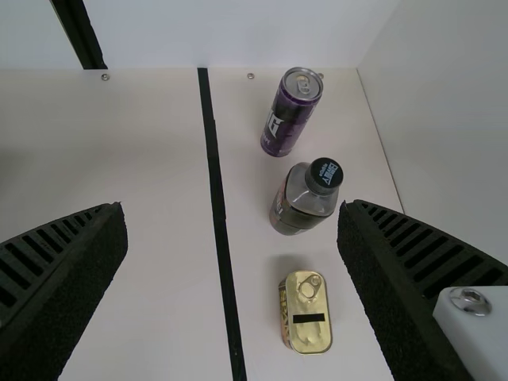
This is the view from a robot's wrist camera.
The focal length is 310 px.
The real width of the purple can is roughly 5 centimetres.
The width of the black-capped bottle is 7 centimetres.
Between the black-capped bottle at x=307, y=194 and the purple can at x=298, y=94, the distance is 13 centimetres.
